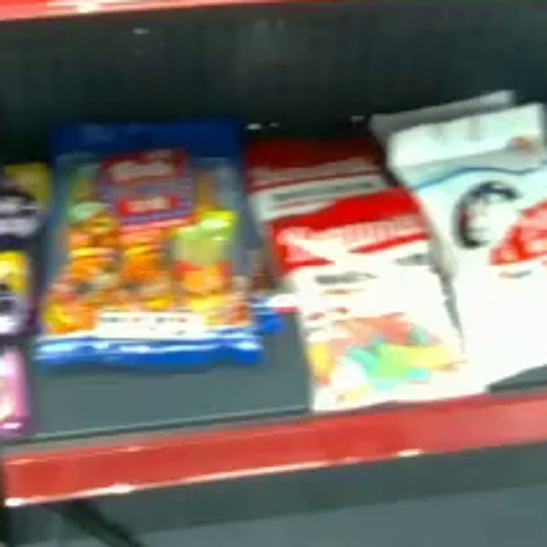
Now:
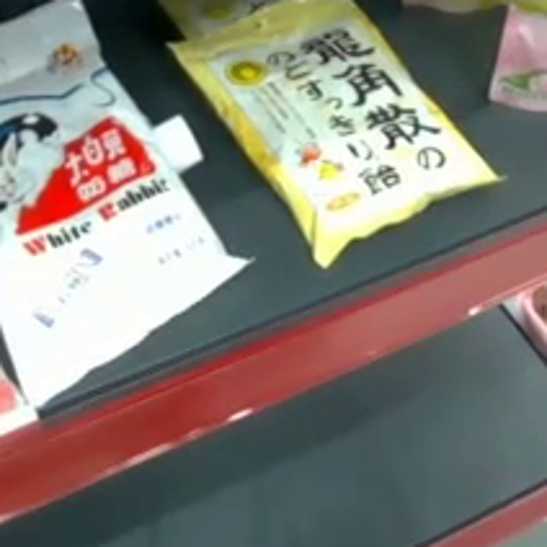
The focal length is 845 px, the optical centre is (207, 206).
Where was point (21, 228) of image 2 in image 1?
[488, 262]
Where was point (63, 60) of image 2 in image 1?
[517, 146]
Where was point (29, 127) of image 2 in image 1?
[497, 192]
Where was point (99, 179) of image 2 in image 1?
[544, 240]
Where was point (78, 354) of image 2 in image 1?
[515, 357]
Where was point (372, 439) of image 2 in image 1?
out of view
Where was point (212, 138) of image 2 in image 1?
out of view
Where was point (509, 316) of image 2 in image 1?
out of view
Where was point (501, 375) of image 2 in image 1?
out of view
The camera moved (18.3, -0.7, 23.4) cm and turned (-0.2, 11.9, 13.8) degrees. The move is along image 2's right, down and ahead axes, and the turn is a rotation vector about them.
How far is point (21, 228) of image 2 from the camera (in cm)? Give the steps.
In image 1: (488, 262)
Lens distortion: small
Without the rotation = (488, 262) rotated by (0.2, -11.9, -13.8) degrees = (309, 212)
Parallax in x = 309 - 21 = 288 px
Pixels from centre = 309 - 207 = 102 px
Depth = (focal length * move right - pixels from centre * move ahead) / parallax = (845 * 18.3 - 102 * 23.4) / 288 = (15463.5 - 2386.8) / 288 = 13076.7 / 288 = 45.4 cm
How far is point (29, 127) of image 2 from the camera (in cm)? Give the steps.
In image 1: (497, 192)
Lens distortion: small
Without the rotation = (497, 192) rotated by (0.2, -11.9, -13.8) degrees = (302, 145)
Parallax in x = 302 - 29 = 273 px
Pixels from centre = 302 - 207 = 95 px
Depth = (focal length * move right - pixels from centre * move ahead) / parallax = (845 * 18.3 - 95 * 23.4) / 273 = (15463.5 - 2223) / 273 = 13240.5 / 273 = 48.5 cm
